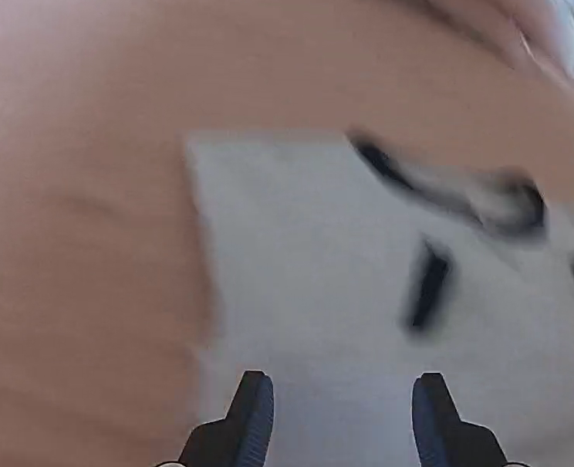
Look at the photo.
3D dist the point at (280,449) to the point at (249,461) - 5.2 cm
3D dist the point at (61,30) to the point at (464,320) - 27.5 cm
3D dist the point at (90,383) to the point at (25,323) - 3.0 cm
the point at (464,320) depth (from camera) - 19.7 cm
closer to viewer the point at (67,213) vs the point at (249,461) - the point at (249,461)
measured depth of the point at (280,449) - 13.6 cm
range to the point at (61,30) - 24.7 cm
lens-to-point at (25,323) distance - 13.5 cm
